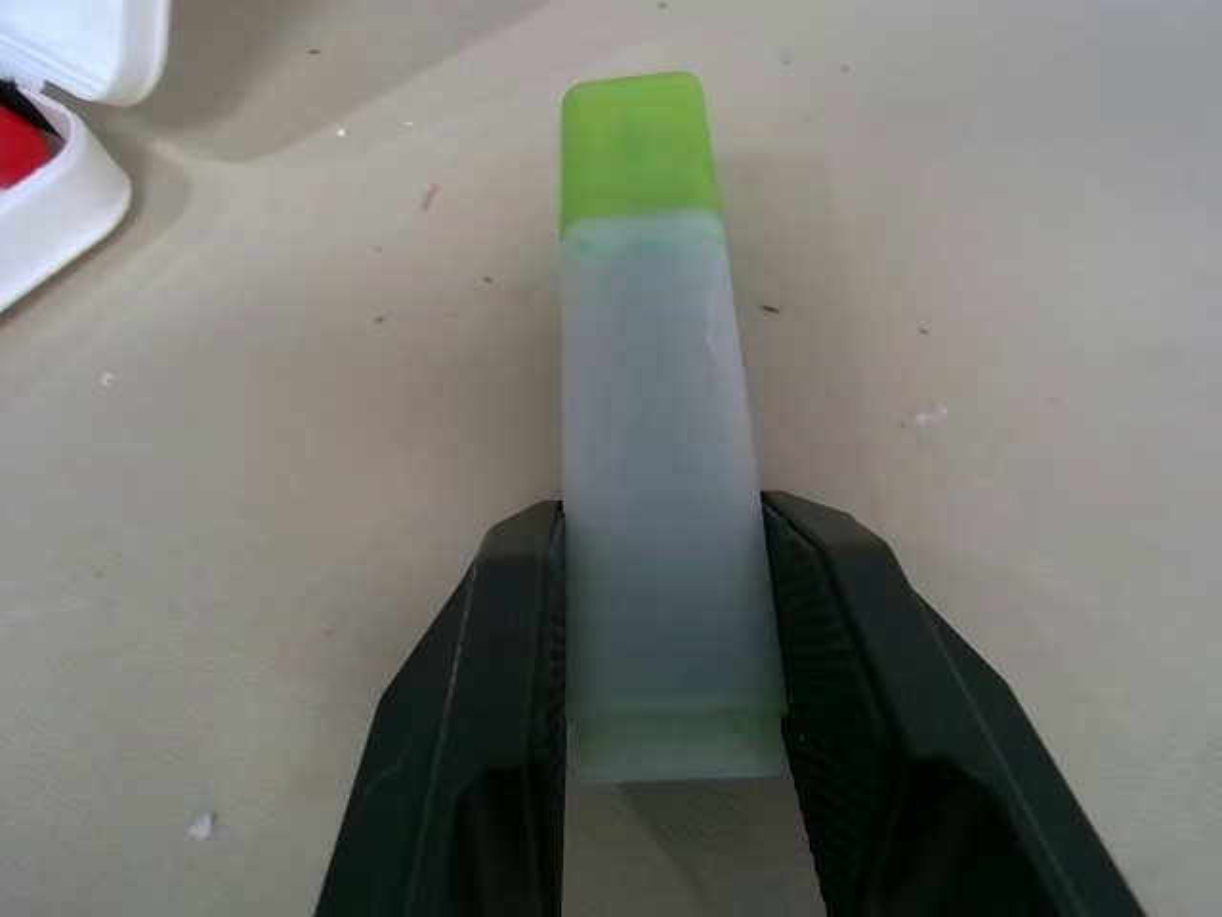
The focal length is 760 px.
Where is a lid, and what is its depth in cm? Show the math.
Position in the image: (634, 132)
Opposite edges: (562, 159), (709, 139)
Span in the image = √((709 − 562)² + (159 − 139)²) = 148 px
Physical span ≈ 2.1 cm
Distance from the camera = focal length × physical span ÷ span in the image = 760 × 2.1 ÷ 148 = 10.8 cm
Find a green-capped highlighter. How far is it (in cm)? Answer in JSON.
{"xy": [676, 696], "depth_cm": 7.7}
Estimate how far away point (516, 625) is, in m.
0.07
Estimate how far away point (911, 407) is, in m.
0.11
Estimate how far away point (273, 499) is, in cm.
11.2
